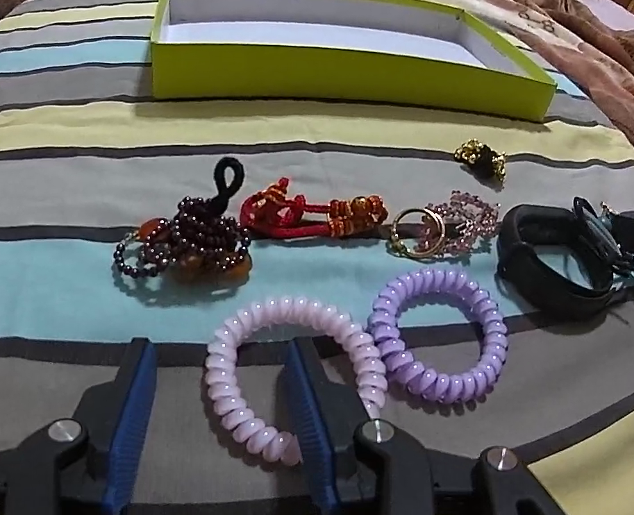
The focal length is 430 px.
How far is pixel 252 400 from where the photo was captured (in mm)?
119

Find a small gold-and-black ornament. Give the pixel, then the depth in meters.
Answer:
(480, 158), 0.217 meters

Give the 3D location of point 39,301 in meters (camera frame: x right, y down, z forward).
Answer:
(-0.093, 0.016, 0.123)

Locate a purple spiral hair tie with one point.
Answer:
[436, 334]

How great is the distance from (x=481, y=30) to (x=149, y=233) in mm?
357

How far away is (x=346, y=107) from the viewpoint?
237mm

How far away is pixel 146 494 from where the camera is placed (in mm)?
93

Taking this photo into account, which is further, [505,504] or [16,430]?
[16,430]

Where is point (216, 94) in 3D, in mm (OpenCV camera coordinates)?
(-53, -91, 220)

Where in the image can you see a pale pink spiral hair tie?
(286,387)

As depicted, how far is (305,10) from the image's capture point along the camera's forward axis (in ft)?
1.069

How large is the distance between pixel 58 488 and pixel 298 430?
60 millimetres

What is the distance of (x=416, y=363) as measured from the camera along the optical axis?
0.423 ft

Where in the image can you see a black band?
(551, 263)

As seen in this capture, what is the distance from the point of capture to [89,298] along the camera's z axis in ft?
0.423

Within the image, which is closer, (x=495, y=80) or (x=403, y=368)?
(x=403, y=368)

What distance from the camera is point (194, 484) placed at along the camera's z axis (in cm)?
9.8

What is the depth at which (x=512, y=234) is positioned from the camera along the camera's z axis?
169 millimetres

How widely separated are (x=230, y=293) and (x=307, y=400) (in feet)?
0.190

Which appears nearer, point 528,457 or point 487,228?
point 528,457

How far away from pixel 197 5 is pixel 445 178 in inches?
9.75
